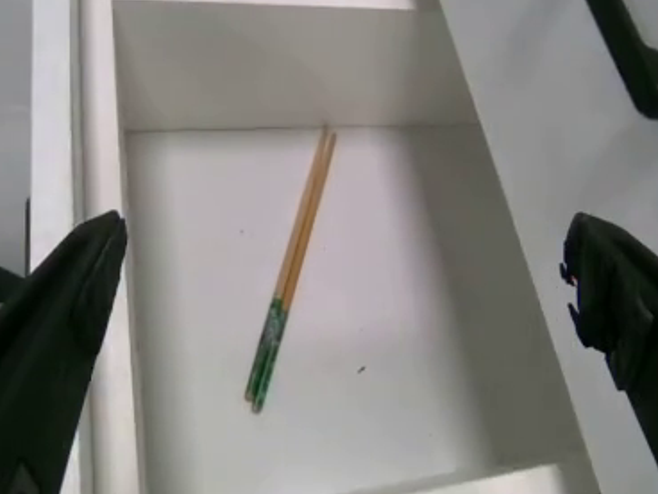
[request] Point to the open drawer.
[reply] [202, 317]
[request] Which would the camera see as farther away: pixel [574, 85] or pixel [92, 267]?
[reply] pixel [574, 85]
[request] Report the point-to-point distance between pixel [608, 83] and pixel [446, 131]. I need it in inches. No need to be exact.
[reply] 12
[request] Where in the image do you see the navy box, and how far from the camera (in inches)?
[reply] Not found.
